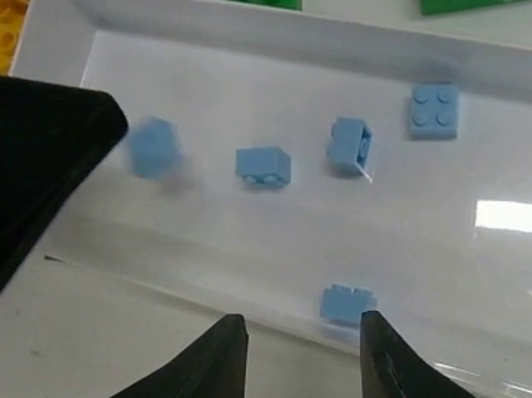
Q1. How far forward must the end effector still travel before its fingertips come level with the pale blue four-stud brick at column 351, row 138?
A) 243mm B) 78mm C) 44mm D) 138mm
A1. B

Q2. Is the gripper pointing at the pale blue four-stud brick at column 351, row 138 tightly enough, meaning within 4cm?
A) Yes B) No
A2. A

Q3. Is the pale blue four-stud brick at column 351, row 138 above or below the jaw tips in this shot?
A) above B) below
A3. A

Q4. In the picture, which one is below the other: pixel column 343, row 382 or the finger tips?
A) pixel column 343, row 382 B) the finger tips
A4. A

